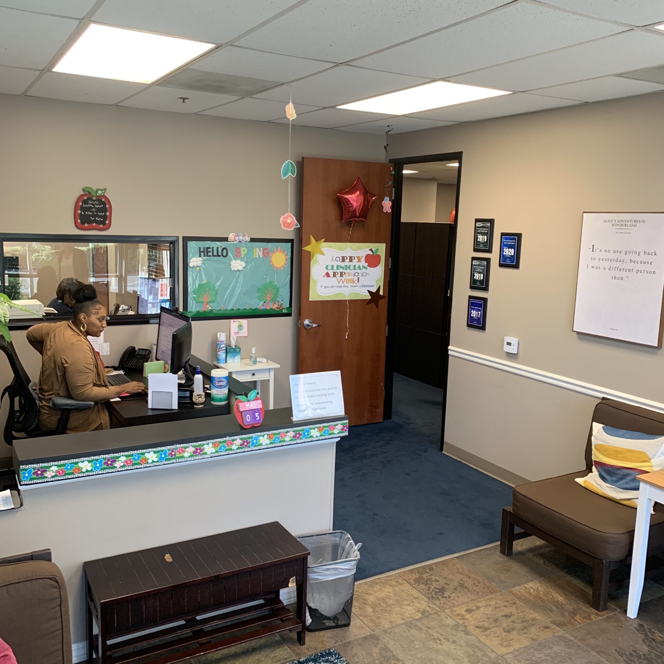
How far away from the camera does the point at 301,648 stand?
105 inches

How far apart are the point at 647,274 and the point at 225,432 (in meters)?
2.51

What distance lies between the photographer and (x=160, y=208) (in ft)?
15.3

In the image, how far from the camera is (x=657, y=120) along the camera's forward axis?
346 centimetres

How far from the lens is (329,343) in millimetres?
5398

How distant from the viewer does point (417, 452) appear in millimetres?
5086

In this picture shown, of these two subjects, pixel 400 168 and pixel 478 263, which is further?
pixel 400 168

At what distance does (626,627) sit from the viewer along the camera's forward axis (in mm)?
2881

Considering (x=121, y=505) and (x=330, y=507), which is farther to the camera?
(x=330, y=507)

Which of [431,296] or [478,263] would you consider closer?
[478,263]

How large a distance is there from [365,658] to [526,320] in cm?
252

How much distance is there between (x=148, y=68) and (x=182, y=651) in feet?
9.00

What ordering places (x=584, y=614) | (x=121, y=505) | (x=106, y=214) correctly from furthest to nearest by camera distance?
1. (x=106, y=214)
2. (x=584, y=614)
3. (x=121, y=505)

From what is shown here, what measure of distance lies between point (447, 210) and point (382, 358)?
418 cm

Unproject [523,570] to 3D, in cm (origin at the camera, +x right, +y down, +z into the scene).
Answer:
(101, 126, 335)

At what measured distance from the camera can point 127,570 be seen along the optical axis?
2379 mm

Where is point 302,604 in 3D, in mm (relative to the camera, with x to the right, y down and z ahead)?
(-121, 1131, 2631)

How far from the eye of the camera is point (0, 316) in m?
2.21

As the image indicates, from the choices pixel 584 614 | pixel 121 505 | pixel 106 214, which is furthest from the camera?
pixel 106 214

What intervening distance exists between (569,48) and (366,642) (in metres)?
2.64

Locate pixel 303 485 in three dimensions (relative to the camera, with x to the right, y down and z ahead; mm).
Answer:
(-129, 701, 2898)

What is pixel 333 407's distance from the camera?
114 inches

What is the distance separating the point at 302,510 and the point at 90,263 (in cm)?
256
